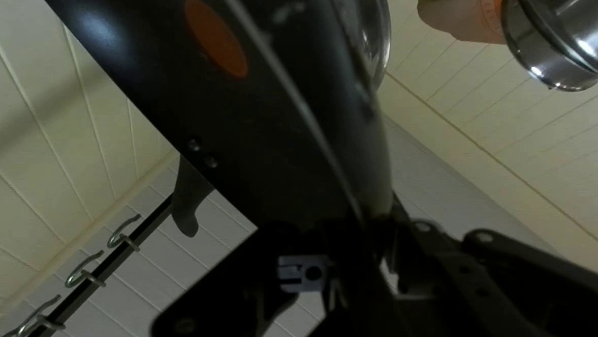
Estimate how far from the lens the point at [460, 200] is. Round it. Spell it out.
one hundred fifty-three centimetres
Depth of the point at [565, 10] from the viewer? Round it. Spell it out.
forty-three centimetres
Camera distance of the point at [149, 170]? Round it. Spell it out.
one hundred twelve centimetres
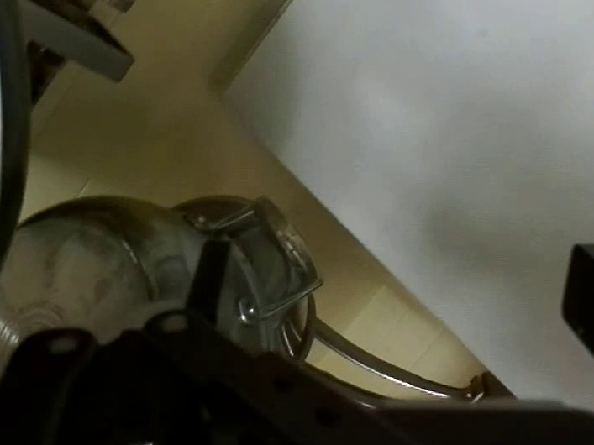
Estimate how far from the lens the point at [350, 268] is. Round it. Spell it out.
eighty-two centimetres
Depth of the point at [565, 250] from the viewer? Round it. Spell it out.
forty-two centimetres
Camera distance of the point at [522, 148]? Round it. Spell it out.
forty-five centimetres
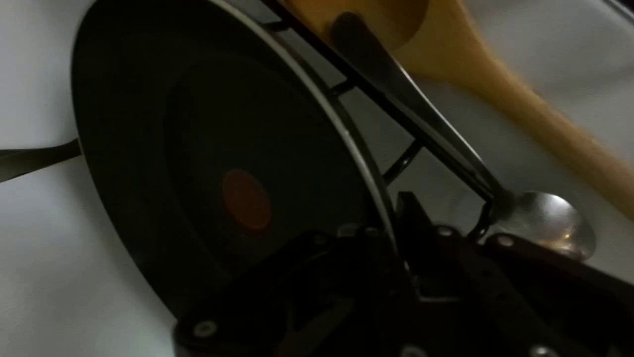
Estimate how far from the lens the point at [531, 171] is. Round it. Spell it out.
twenty centimetres
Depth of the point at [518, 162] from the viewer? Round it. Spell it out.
twenty centimetres
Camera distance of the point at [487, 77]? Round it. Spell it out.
eighteen centimetres
